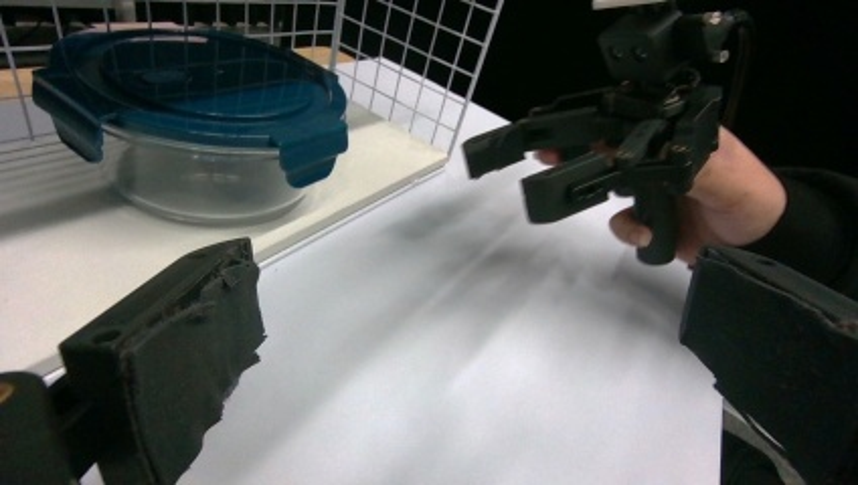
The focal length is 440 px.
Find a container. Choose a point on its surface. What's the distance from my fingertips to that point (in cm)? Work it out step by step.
Where the fingertips would meet: pixel (466, 271), depth ≈ 11.4 cm
Container: pixel (191, 126), depth ≈ 20.8 cm
Forward = object depth − fingertip depth = 20.8 − 11.4 = 9.4 cm
Right of the fingertips ≈ -12.3 cm
Down from the fingertips ≈ -6.3 cm
Straight-line distance = √(forward² + right² + down²) = √(9.4² + (-12.3)² + (-6.3)²) = 16.7 cm
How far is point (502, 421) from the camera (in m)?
0.222
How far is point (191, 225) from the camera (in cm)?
24.8
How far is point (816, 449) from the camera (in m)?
0.066
